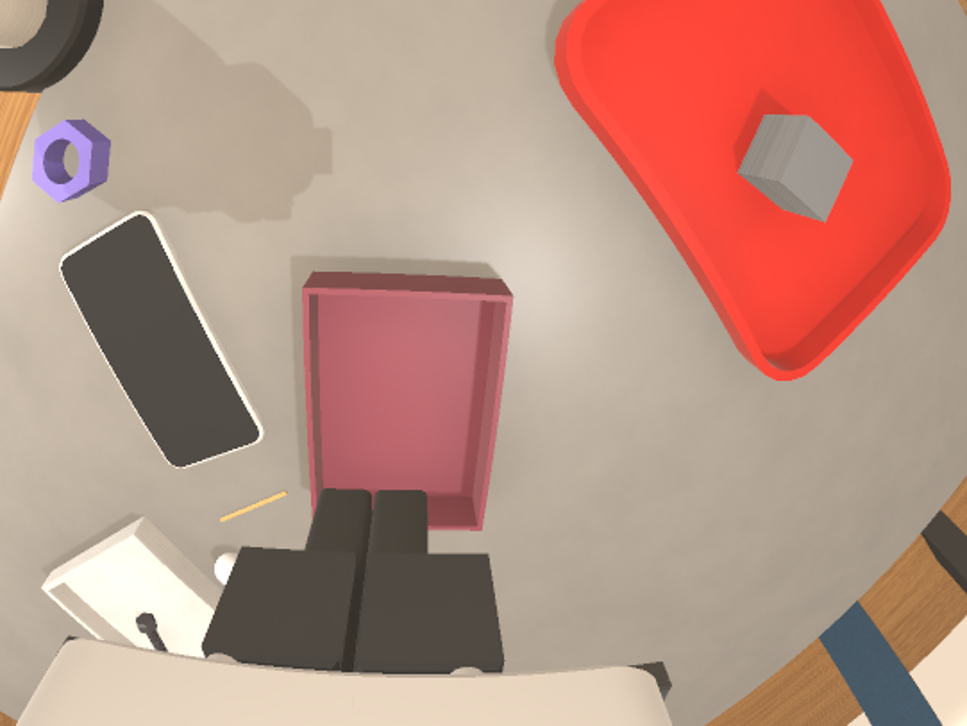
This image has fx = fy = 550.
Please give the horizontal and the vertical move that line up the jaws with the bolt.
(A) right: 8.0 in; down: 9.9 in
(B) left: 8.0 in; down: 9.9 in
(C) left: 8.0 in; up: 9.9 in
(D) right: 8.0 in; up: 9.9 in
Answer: (B) left: 8.0 in; down: 9.9 in
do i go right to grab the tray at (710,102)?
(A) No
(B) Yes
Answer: (B) Yes
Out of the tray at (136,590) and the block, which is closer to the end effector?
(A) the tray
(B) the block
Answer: (B) the block
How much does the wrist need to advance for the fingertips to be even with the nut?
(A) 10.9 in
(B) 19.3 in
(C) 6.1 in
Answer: (C) 6.1 in
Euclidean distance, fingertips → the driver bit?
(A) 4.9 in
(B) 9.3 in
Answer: (B) 9.3 in
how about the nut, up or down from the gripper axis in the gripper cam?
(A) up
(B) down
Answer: (A) up
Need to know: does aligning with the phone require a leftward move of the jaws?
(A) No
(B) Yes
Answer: (B) Yes
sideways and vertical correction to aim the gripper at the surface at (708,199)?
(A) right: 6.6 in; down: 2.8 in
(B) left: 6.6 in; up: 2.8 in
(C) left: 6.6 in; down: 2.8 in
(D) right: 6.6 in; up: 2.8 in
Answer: (D) right: 6.6 in; up: 2.8 in
